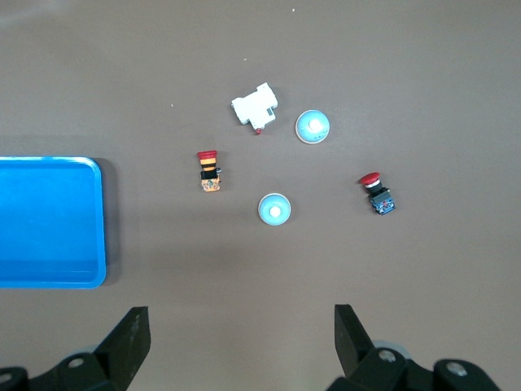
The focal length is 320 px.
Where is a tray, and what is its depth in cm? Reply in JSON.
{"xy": [51, 197], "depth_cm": 63.6}
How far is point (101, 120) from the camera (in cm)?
61.9
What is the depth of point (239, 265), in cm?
64.5
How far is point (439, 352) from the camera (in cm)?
65.5
